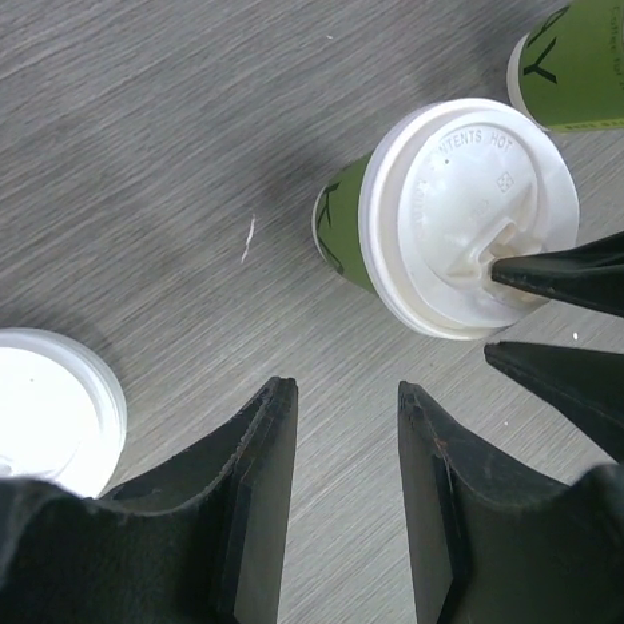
**Question:** Ranking the white lid seen at column 24, row 404 and the cup seen at column 466, row 187 by distance from the camera, which comes out farther? Use a full sentence.
**Answer:** Between the white lid seen at column 24, row 404 and the cup seen at column 466, row 187, the greater distance from the camera belongs to the white lid.

**Question:** Determine whether the cup seen at column 466, row 187 is narrower than 0.05 metres.
**Answer:** Nope.

